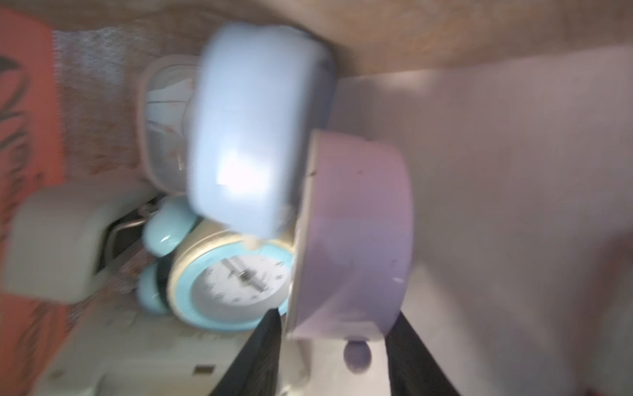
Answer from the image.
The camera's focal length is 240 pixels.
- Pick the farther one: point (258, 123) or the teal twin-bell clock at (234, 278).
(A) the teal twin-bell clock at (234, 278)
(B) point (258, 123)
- A
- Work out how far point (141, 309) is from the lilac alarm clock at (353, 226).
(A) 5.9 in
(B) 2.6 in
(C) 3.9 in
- A
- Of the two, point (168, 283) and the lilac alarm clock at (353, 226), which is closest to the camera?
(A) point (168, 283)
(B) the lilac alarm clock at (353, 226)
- B
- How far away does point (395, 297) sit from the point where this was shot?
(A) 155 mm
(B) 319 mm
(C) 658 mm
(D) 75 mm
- D
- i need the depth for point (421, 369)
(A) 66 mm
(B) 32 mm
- A
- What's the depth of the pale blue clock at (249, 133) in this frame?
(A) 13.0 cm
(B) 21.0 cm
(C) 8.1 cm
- C
